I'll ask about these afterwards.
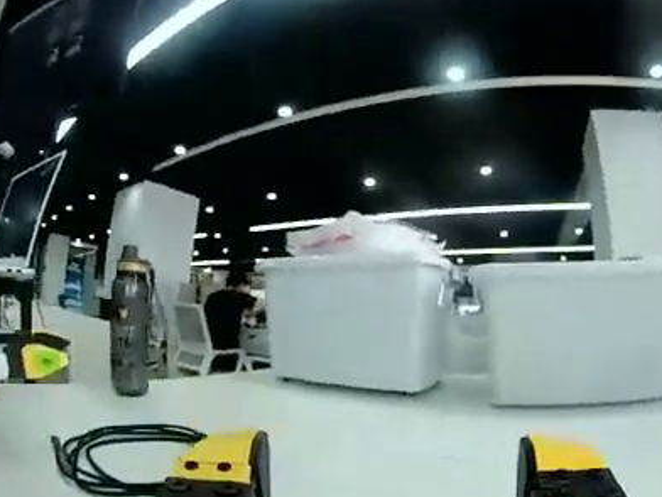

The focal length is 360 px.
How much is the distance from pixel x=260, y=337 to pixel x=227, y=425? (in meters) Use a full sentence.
Pixel x=260, y=337 and pixel x=227, y=425 sit about 2.46 metres from each other.

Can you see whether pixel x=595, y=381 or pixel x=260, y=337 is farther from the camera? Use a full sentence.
Of pixel x=595, y=381 and pixel x=260, y=337, the more remote from the camera is pixel x=260, y=337.

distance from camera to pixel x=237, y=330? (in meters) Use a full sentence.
Seen from the camera, pixel x=237, y=330 lies at a depth of 2.81 metres.

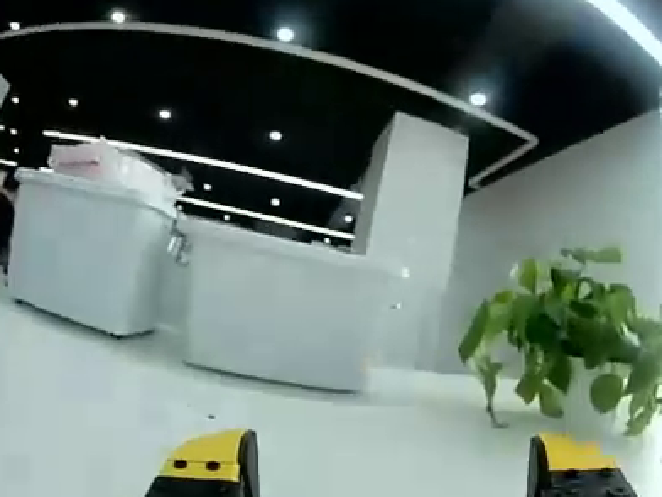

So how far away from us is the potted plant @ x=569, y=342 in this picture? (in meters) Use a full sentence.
The potted plant @ x=569, y=342 has a depth from the camera of 0.41 metres.

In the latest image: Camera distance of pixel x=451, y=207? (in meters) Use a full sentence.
The photo places pixel x=451, y=207 at a depth of 2.81 metres.

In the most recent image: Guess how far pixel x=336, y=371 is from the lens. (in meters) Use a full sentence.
The distance between the lens and pixel x=336, y=371 is 0.59 metres.

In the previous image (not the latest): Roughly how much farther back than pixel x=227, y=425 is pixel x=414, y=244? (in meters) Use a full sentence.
Measured from the camera, pixel x=414, y=244 sits behind pixel x=227, y=425 by 0.34 metres.

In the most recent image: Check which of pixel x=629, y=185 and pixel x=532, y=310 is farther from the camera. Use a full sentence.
Checking pixel x=629, y=185 against pixel x=532, y=310, the farther from the camera turns out to be pixel x=629, y=185.

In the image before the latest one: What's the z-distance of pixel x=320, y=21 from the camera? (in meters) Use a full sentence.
The distance between the camera and pixel x=320, y=21 comes out to 2.36 metres.

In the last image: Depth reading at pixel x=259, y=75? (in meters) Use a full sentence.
Pixel x=259, y=75 has a depth from the camera of 3.24 metres.

